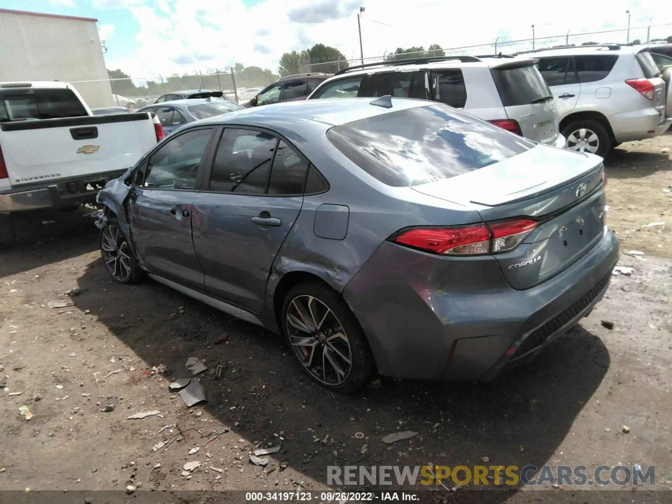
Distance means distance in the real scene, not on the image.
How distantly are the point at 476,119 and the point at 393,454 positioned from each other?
2.39m

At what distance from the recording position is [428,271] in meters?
2.48

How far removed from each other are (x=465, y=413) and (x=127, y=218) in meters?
3.47

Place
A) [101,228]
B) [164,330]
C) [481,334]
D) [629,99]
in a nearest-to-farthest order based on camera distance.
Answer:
1. [481,334]
2. [164,330]
3. [101,228]
4. [629,99]

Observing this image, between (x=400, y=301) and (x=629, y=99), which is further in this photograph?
(x=629, y=99)

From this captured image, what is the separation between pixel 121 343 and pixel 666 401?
3787mm

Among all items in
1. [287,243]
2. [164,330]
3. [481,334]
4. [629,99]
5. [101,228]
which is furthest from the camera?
[629,99]

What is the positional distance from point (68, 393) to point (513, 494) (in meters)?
2.89

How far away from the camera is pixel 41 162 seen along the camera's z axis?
6.02 metres

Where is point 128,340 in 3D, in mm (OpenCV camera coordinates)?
(-1688, 716, 4211)

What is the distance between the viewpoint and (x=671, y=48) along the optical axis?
11914 millimetres

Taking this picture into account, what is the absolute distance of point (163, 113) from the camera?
11.0 m

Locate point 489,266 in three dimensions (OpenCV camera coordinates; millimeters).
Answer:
(725, 70, 2449)

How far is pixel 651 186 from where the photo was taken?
7258mm

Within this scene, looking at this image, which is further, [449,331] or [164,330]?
[164,330]

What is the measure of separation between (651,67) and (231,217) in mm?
8054

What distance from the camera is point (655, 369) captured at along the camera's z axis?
10.3ft

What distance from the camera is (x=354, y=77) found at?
750cm

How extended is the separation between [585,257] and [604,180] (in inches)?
23.7

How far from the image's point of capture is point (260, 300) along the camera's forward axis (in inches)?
136

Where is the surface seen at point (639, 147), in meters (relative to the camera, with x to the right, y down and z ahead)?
(5.99, -2.06, 10.21)

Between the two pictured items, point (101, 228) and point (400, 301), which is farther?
point (101, 228)

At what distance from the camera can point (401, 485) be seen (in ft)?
8.26
